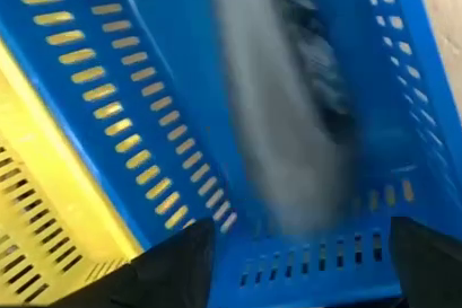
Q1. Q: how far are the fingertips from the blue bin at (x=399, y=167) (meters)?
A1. 0.065

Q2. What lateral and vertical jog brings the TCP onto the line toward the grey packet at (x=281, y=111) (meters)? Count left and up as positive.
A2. (0.005, 0.028)

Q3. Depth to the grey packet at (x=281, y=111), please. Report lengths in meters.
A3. 0.135

